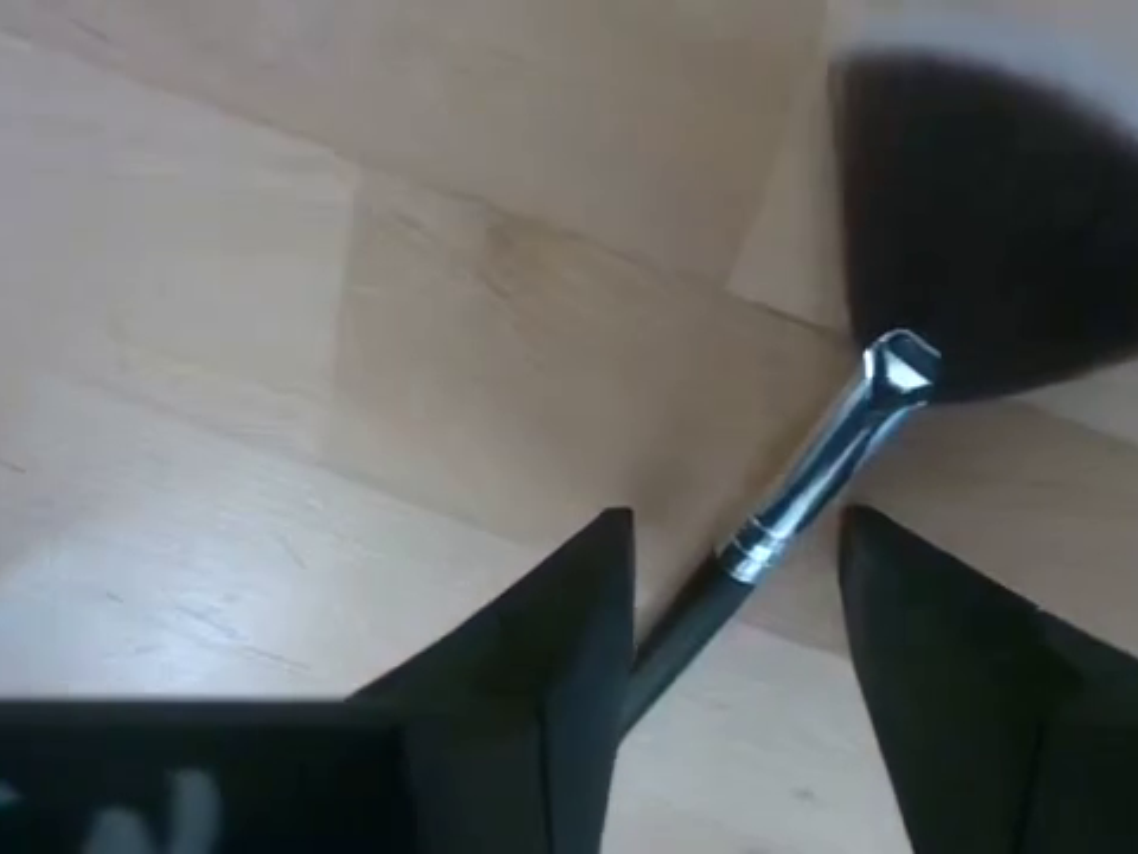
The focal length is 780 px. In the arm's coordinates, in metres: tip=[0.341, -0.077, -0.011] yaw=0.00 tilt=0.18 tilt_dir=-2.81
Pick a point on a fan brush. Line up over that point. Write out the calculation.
Fan brush: pixel (1032, 214)
Going straight down, the gripper lands at: (751, 564)
Offset right in the picture ≈ 0.023 m
Offset up in the picture ≈ 0.052 m
Picture right, in the arm's axes = (cos(yaw), sin(yaw)) = (cos(0.00), sin(0.00)) = (1.000, 0.000)
Picture up, in the arm's axes = (-sin(yaw), cos(yaw)) = (0.000, 1.000)
Move = offset right · picture right + offset up · picture up = 0.023 · (1.000, 0.000) + 0.052 · (0.000, 1.000) = (0.023, 0.052) m
New position = tip + move = (0.341, -0.077) + (0.023, 0.052) = (0.364, -0.025) m
Length of the move = √(0.023² + 0.052²) = 0.057 m
Lined up before moving (within 0.02 m)? 0.057 ≥ 0.02, so no
